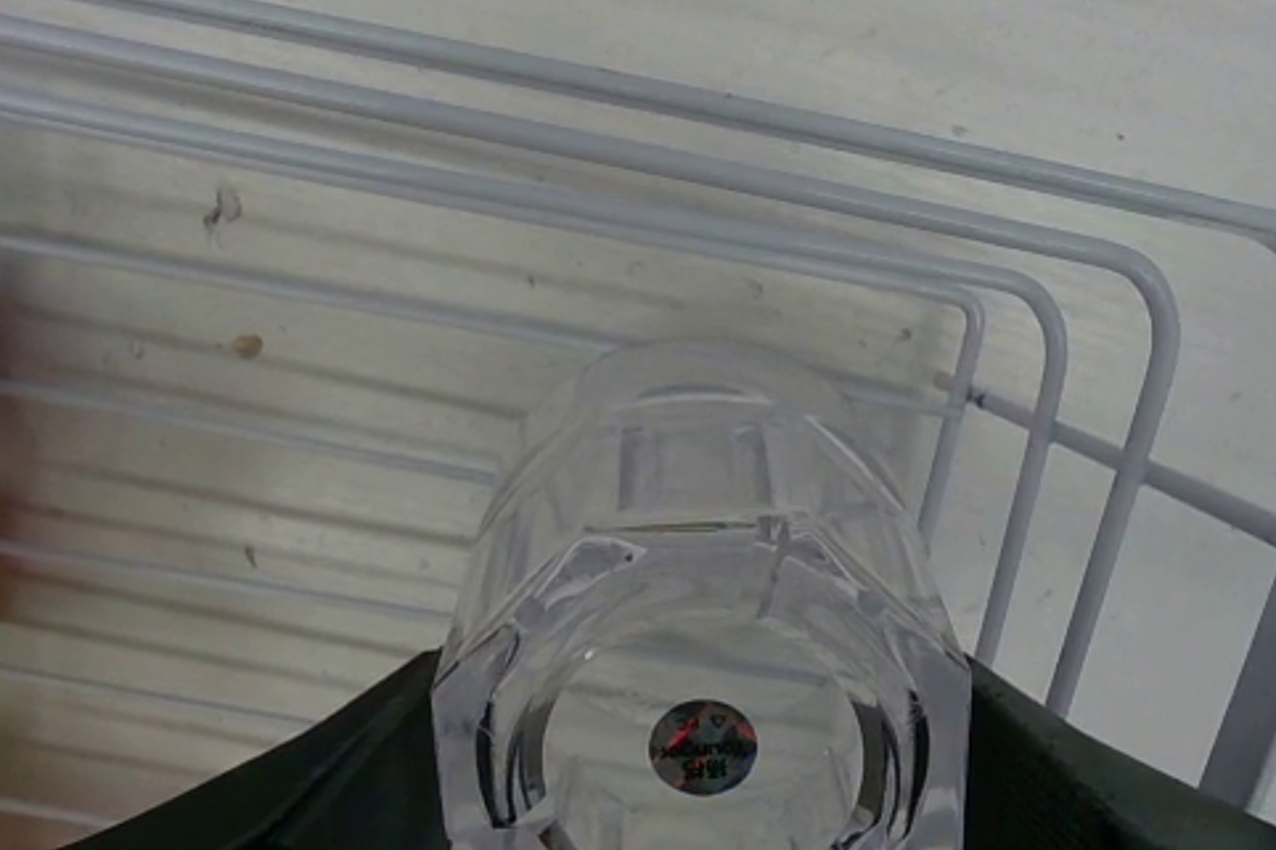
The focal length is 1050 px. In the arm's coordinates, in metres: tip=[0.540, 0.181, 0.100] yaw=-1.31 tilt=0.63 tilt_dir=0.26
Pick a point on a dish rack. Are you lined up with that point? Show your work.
Dish rack: at (25, 94)
Where the gripper would land, going straight down: (697, 634)
Offset right in the picture ≈ -0.134 m
Offset up in the picture ≈ 0.084 m
Picture right, in the arm's axes = (cos(yaw), sin(yaw)) = (cos(-1.31), sin(-1.31)) = (0.258, -0.966)
Picture up, in the arm's axes = (-sin(yaw), cos(yaw)) = (0.966, 0.258)
Move = offset right * picture right + offset up * picture up = -0.134 * (0.258, -0.966) + 0.084 * (0.966, 0.258) = (0.047, 0.151) m
Target = tip + move = (0.540, 0.181) + (0.047, 0.151) = (0.587, 0.332) m
Length of the move = sqrt(0.047^2 + 0.151^2) = 0.158 m
Lined up (within 0.02 m)? 0.158 >= 0.02, so no
